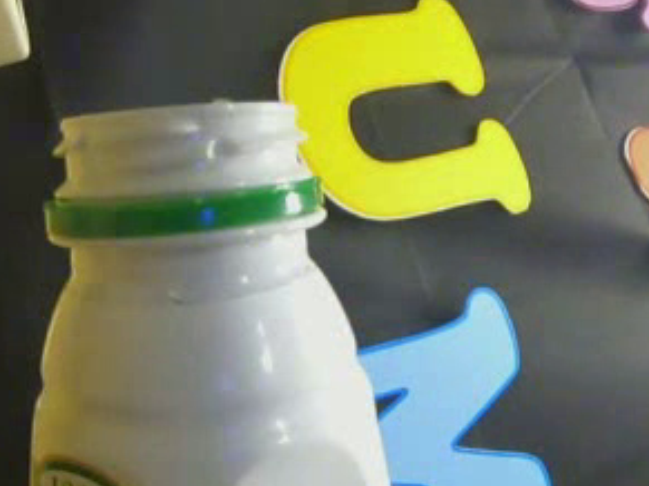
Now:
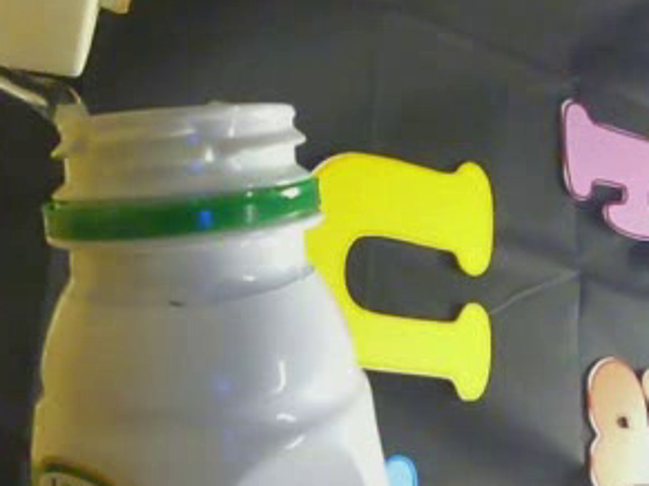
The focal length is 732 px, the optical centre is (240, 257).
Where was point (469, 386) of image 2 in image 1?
[515, 200]
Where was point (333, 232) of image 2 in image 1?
[327, 102]
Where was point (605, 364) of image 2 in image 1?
[635, 135]
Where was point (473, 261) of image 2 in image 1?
[469, 82]
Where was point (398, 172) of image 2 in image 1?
[364, 27]
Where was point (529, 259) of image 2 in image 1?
[521, 63]
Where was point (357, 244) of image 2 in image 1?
[354, 104]
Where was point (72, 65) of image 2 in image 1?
[18, 49]
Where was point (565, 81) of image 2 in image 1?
out of view
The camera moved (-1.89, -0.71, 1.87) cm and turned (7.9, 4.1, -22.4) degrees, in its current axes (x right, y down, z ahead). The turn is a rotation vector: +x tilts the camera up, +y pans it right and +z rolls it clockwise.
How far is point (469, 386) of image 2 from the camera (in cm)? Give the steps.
In image 1: (515, 200)
Lens distortion: too large to triangulate
Depth ≈ 99.1 cm
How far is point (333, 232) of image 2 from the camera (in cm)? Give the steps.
In image 1: (327, 102)
Lens distortion: too large to triangulate
Depth ≈ 98.4 cm
